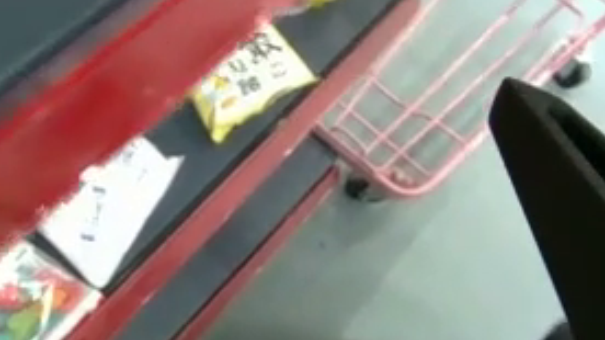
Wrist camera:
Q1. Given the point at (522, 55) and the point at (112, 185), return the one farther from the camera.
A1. the point at (522, 55)

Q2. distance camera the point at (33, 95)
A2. 19.8 cm

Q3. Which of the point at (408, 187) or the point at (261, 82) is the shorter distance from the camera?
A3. the point at (261, 82)

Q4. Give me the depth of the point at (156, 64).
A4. 23.3 cm

